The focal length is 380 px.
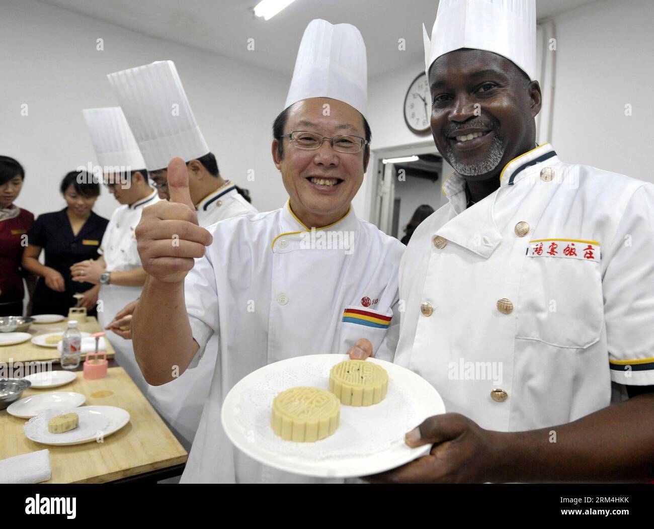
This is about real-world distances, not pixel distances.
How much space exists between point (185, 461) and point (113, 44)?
5.10 metres

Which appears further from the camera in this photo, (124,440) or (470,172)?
(124,440)

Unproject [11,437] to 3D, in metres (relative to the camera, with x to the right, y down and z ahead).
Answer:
(-1.18, 0.65, 1.41)

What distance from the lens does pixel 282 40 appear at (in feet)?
15.4

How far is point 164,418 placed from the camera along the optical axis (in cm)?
202

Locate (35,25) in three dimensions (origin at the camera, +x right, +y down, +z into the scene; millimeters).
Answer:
(-3200, -2620, 4141)

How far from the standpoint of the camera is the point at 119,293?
10.7 ft

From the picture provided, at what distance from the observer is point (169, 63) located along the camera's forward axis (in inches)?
87.4

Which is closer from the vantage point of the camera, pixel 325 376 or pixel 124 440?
pixel 325 376

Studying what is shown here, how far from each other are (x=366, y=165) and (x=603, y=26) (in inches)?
131

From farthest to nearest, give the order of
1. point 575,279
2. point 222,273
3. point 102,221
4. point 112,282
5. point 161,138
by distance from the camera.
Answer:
point 102,221
point 112,282
point 161,138
point 222,273
point 575,279

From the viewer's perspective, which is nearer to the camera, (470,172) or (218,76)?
(470,172)

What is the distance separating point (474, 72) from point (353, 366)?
0.91 meters

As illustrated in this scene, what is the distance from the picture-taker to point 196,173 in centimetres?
252

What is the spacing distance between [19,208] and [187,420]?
10.4ft

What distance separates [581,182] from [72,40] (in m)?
5.46

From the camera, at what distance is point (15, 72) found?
410 centimetres

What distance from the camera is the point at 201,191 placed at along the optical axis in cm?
255

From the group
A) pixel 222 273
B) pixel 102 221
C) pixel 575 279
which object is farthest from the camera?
pixel 102 221

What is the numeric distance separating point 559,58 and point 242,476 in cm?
433

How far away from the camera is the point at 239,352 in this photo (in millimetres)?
1365

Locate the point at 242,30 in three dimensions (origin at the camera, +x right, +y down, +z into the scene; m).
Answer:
(-1.00, -2.79, 4.49)

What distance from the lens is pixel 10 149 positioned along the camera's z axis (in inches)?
163
